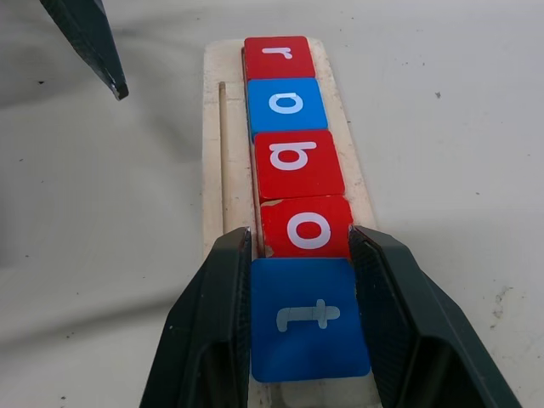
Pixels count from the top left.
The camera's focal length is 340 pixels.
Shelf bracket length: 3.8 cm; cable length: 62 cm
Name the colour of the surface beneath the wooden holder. The surface is a pale greyish white.
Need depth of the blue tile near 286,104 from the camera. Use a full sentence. Relative to the camera, the blue tile near 286,104 sits at a depth of 144 millimeters.
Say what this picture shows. It shows a gripper at a row of red and blue letter tiles in a wooden holder.
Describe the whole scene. A dark gripper reaches in from the bottom of the view, with its two jaws on either side of a letter tile. More letter tiles sit in a row in a pale wooden holder on a light, slightly marked surface. Part of another dark object shows at the upper left.
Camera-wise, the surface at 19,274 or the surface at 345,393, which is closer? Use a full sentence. Between the surface at 19,274 and the surface at 345,393, the one closer to the camera is the surface at 345,393.
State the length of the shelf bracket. 3.8 cm
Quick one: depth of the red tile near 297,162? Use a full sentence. From the lens, the red tile near 297,162 is about 128 millimeters away.
